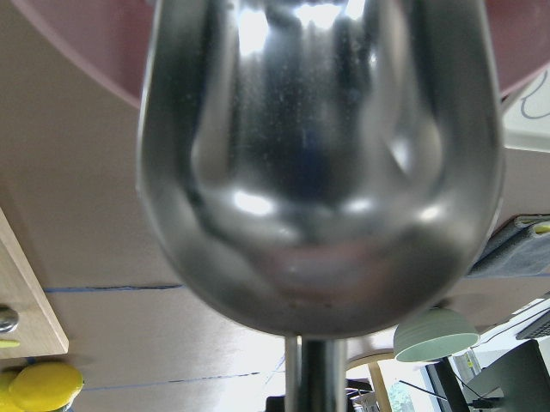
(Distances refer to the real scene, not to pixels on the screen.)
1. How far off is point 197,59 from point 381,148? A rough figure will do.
5 cm
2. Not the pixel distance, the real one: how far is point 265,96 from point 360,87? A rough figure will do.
2 cm
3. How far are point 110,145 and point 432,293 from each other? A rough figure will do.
23 cm
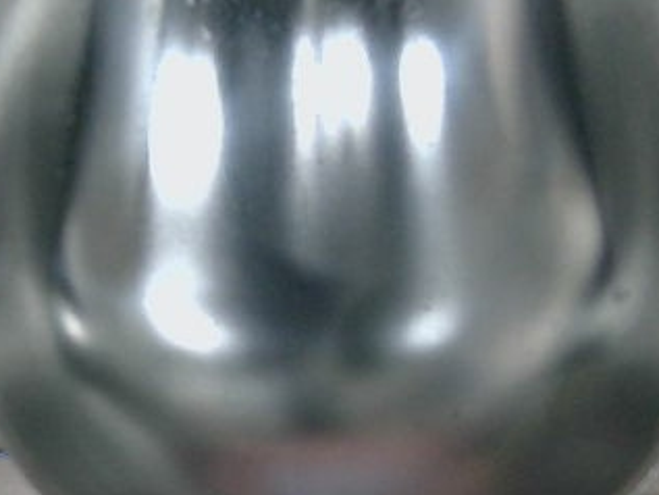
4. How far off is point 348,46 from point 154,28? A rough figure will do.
2 cm
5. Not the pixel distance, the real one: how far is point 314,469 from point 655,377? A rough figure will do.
4 cm
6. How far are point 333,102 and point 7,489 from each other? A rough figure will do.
41 cm
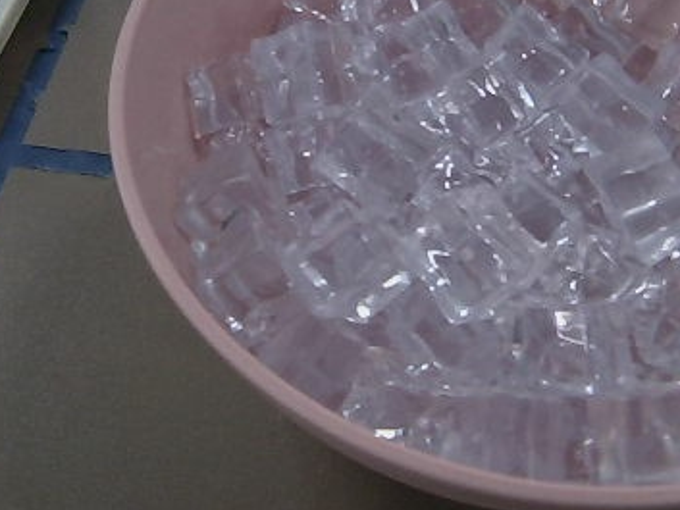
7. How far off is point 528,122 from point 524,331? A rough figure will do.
6 cm
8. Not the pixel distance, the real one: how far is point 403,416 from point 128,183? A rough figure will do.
8 cm
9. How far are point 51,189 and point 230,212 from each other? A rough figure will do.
11 cm
